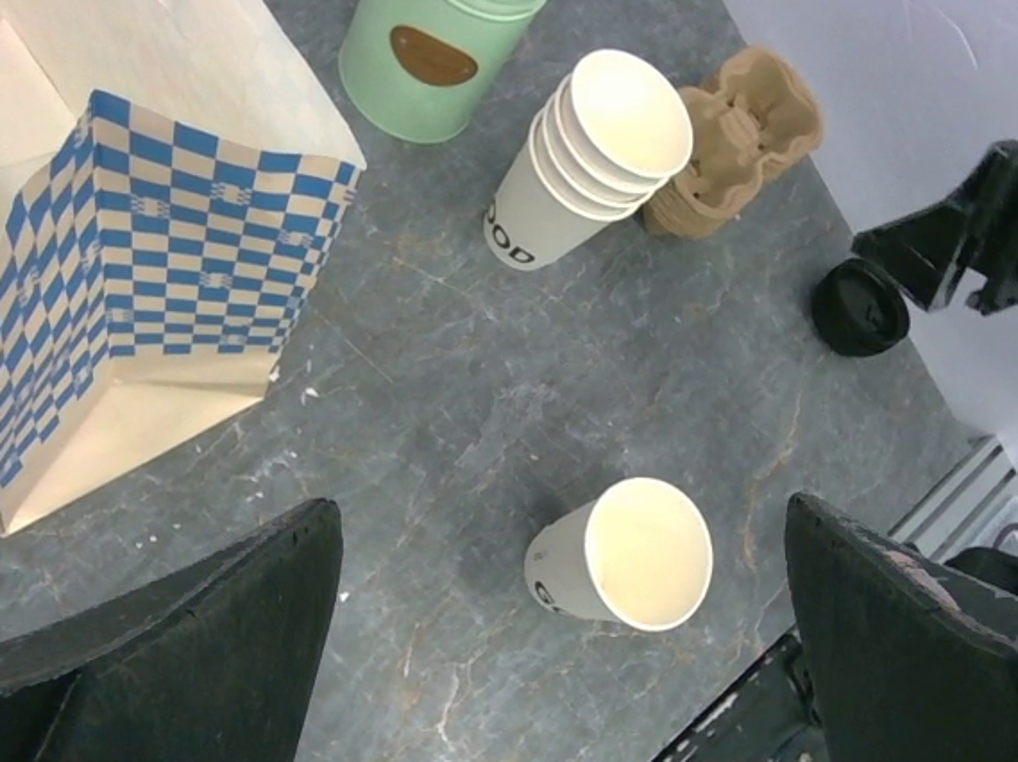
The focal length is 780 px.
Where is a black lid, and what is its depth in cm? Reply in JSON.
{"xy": [861, 306], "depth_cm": 74.3}
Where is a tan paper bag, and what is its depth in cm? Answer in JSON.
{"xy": [67, 235], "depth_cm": 23.7}
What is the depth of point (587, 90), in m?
0.47
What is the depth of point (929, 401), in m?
0.80
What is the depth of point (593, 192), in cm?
47.7
